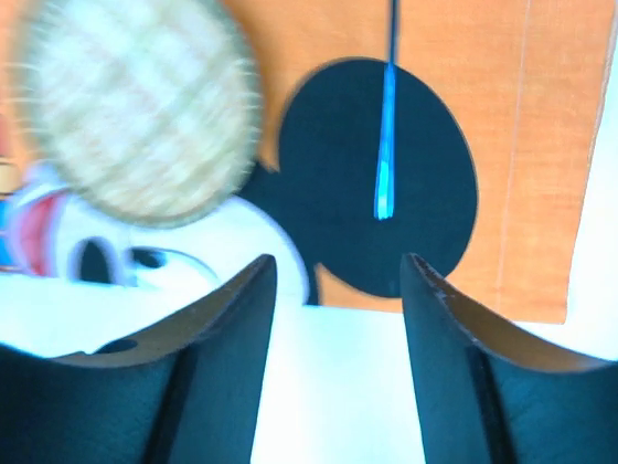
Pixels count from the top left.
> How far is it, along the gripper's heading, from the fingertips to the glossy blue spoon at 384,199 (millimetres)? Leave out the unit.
113
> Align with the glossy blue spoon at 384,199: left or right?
right
